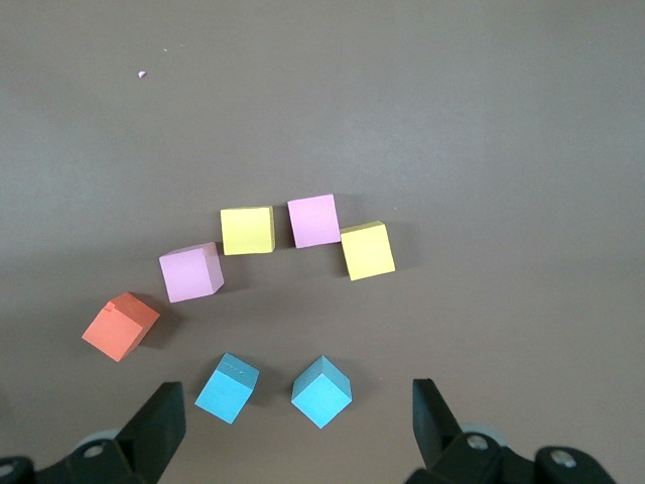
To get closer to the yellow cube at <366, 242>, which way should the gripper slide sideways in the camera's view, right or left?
Right
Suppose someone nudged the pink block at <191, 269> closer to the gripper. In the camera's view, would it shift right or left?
Right
